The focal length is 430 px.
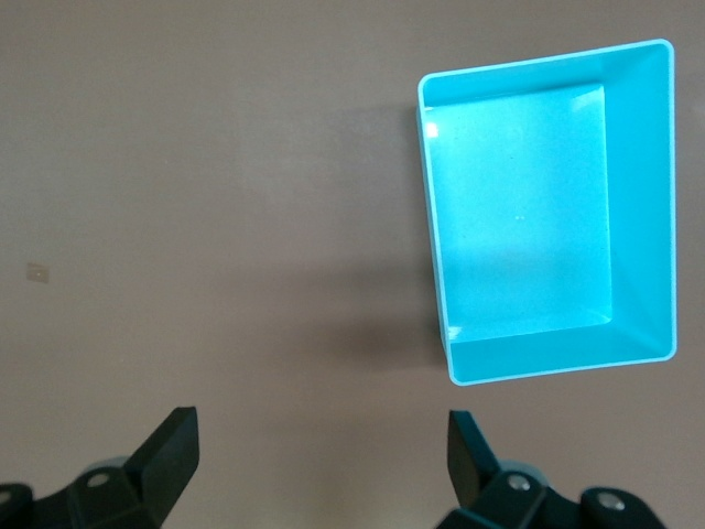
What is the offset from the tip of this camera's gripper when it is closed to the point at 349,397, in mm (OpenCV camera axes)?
(3, 115, 405)

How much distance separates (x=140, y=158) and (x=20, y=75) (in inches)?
6.65

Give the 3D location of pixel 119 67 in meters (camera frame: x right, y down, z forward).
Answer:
(-0.282, -0.237, 0.505)

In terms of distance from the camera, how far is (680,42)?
485 millimetres

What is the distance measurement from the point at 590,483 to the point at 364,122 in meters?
0.570

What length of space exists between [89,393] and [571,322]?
0.649 metres

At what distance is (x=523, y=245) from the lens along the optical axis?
528 millimetres

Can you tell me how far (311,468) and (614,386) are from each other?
42.2cm

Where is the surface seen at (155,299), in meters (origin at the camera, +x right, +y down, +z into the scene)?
(-0.259, 0.043, 0.552)

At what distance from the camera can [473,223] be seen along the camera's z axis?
52.5 centimetres

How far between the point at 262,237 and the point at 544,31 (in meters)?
0.411

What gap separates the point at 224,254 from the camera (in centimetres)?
54.0

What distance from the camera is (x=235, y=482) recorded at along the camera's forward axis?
0.595 metres

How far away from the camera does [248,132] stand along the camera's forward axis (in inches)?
20.23

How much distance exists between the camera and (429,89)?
0.439 metres

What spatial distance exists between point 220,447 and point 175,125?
0.430 metres

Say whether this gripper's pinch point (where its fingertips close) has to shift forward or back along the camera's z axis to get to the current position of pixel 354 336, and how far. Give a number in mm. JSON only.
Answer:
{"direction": "forward", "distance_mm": 390}

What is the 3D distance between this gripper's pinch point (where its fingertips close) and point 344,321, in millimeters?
387

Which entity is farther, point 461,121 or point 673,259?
point 461,121

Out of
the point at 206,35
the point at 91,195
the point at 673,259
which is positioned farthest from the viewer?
the point at 91,195

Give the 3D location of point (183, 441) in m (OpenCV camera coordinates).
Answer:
(-0.056, 0.057, 0.137)

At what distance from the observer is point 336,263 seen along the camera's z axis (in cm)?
53.8

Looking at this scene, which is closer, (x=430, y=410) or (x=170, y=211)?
(x=170, y=211)

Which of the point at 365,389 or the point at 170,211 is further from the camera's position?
the point at 365,389

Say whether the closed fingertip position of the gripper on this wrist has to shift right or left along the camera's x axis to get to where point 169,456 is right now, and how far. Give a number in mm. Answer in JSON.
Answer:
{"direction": "left", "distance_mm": 45}

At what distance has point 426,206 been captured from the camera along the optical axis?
52.1cm

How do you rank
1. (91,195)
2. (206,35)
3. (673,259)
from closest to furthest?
(673,259), (206,35), (91,195)
